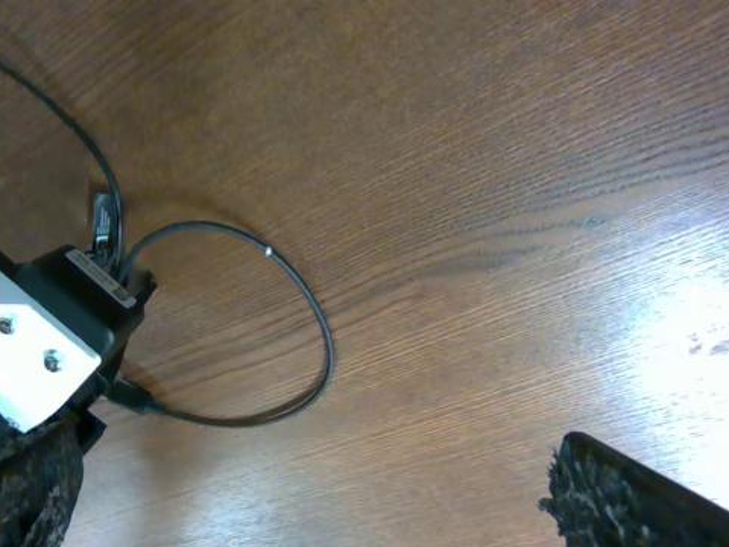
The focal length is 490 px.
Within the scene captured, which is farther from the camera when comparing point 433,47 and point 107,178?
point 107,178

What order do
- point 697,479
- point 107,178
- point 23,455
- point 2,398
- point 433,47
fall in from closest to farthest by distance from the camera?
1. point 23,455
2. point 2,398
3. point 433,47
4. point 107,178
5. point 697,479

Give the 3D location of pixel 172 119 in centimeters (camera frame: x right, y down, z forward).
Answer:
(-10.2, -8.2, 25.4)

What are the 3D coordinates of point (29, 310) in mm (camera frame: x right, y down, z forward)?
(-119, 13, 165)

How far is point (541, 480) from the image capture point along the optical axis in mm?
304

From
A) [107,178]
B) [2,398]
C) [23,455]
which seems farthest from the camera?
[107,178]

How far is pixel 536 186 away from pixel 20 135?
284mm

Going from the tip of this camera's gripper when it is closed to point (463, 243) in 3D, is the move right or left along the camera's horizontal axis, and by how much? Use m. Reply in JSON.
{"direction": "right", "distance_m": 0.059}

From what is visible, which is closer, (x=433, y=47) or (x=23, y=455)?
(x=23, y=455)

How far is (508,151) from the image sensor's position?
0.243 meters

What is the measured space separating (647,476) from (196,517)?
13.82 inches

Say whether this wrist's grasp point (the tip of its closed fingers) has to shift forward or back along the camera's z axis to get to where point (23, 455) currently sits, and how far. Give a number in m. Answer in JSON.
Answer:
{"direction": "back", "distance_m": 0.021}

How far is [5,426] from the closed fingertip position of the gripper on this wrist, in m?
0.150

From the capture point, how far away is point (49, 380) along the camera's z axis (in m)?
0.172

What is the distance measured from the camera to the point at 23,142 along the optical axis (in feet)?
0.875

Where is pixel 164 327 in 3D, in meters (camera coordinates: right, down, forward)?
(-0.124, 0.034, 0.298)

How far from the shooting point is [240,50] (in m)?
0.240

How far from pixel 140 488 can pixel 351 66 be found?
321 millimetres

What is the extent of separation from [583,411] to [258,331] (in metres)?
0.190

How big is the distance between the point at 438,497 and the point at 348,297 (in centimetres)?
14.6

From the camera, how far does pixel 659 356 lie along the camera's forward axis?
0.270m

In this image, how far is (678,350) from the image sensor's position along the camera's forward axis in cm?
26.8

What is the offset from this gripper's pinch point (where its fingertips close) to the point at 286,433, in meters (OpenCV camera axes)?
(-0.042, 0.068, 0.220)

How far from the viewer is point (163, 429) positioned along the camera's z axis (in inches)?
12.78

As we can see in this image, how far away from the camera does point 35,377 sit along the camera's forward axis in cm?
17.0

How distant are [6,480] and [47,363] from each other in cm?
12.1

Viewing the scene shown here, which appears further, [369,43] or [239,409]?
[239,409]
